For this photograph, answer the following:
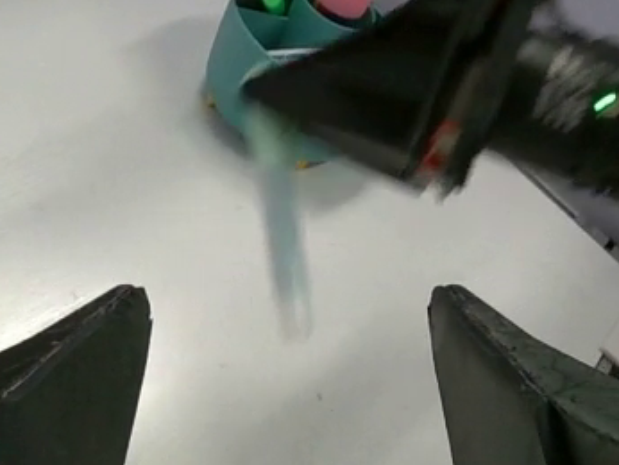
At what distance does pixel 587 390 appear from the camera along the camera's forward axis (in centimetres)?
8.7

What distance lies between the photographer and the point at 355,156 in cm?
31.5

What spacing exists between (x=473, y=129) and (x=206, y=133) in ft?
1.055

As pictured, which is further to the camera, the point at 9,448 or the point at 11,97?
the point at 11,97

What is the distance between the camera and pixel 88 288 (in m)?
0.426

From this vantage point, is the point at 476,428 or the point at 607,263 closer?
the point at 476,428

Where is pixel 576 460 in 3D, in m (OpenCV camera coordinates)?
(0.026, 0.022, 0.068)

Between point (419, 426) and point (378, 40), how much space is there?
281 millimetres

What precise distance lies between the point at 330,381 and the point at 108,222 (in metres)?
0.179

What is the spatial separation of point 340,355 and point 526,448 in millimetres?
395

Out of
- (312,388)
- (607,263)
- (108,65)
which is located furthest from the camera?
(607,263)

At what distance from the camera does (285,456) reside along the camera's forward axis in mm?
414

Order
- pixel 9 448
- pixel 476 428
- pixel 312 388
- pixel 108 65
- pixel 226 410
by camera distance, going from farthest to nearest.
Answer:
pixel 108 65, pixel 312 388, pixel 226 410, pixel 476 428, pixel 9 448

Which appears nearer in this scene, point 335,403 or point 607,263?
point 335,403

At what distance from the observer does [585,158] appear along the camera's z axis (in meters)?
0.270

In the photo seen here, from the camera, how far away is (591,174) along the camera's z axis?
0.274 m

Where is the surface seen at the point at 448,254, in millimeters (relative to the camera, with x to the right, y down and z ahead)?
(115, 18, 582)

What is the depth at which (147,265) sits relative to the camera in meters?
0.453

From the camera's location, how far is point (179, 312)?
1.453 ft

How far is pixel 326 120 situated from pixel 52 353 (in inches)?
7.60

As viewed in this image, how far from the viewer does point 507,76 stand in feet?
0.857

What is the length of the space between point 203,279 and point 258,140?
18.6cm

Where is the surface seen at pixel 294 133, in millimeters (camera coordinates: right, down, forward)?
(-7, -43, 302)
